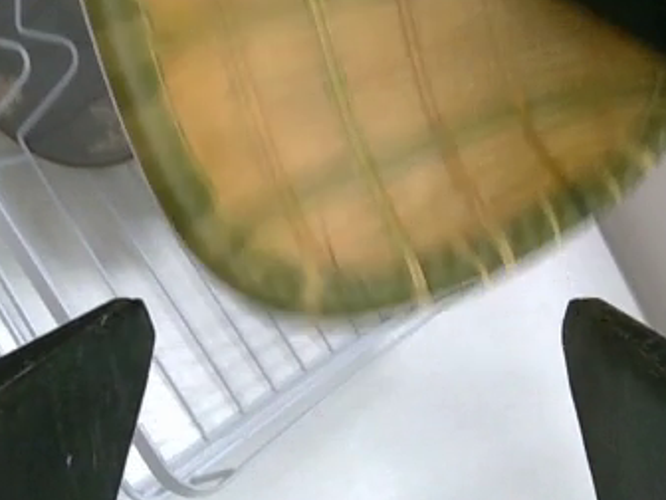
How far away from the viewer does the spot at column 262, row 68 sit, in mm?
182 millimetres.

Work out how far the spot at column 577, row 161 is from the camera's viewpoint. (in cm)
21.1 centimetres.

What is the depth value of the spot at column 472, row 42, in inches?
8.3 inches.

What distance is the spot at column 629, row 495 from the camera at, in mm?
113 millimetres.

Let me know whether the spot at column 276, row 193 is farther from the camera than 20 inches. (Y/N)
N.

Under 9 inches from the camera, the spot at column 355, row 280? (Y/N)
Y.

